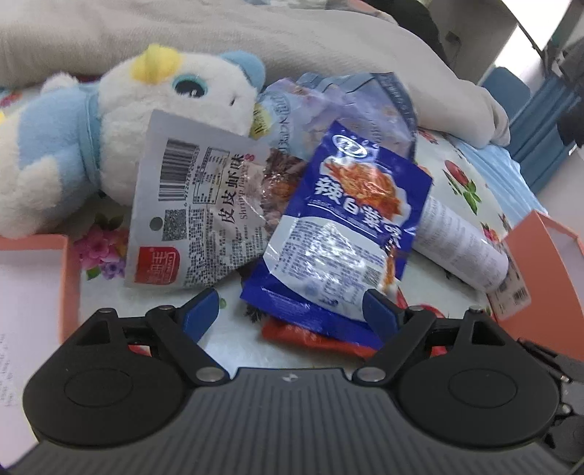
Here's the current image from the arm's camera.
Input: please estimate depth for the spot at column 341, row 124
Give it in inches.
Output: 9.6 in, roughly.
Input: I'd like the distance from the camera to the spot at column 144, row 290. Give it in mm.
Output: It's 163 mm away.
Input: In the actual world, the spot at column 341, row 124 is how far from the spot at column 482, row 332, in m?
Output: Looks like 0.219 m.
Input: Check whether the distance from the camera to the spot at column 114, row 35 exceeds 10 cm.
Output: yes
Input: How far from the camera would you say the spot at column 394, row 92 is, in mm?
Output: Somewhere near 267 mm.
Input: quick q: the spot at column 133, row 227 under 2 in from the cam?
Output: no
